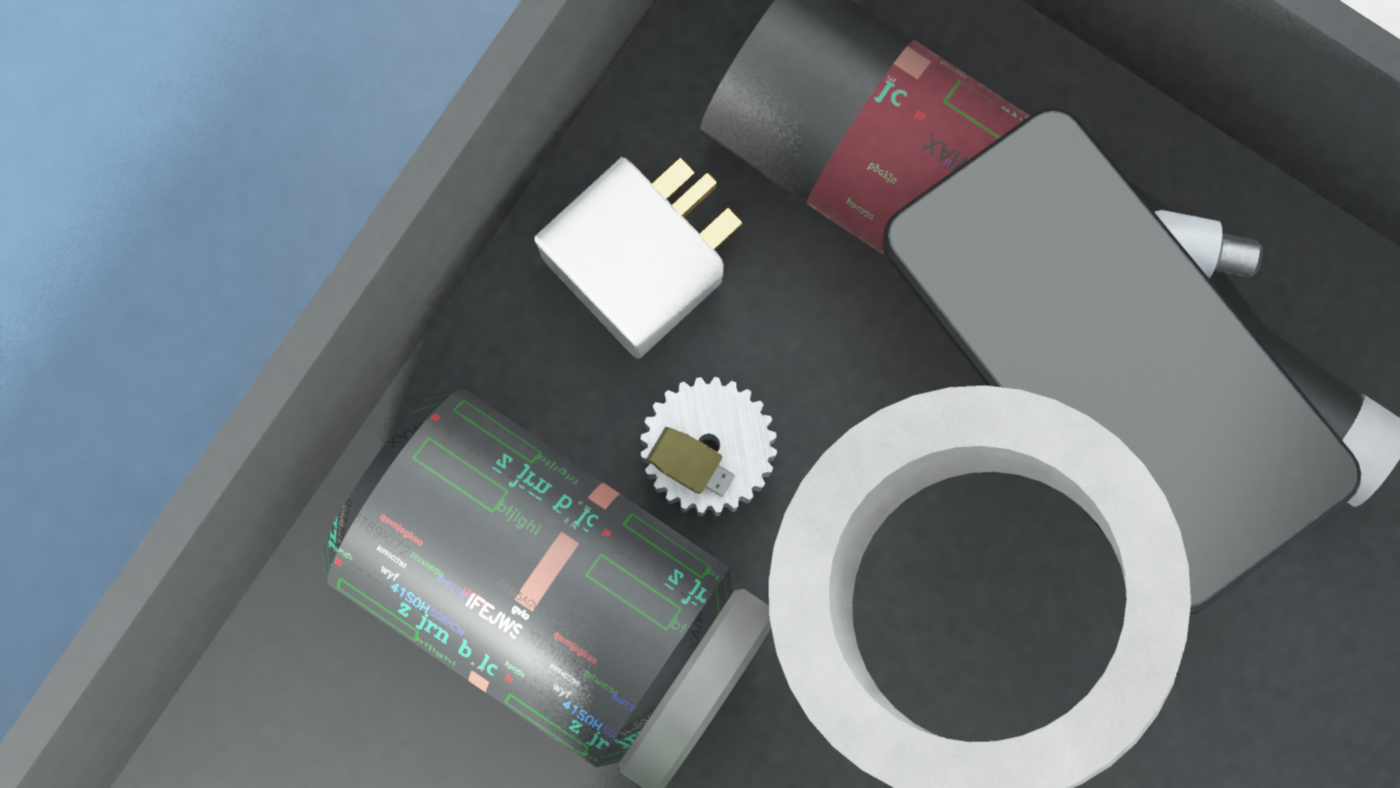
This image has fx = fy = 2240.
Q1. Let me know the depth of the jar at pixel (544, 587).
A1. About 0.638 metres.

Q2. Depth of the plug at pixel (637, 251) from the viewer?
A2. About 0.676 metres.

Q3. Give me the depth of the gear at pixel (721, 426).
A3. About 0.694 metres.

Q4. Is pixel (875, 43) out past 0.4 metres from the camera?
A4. Yes.

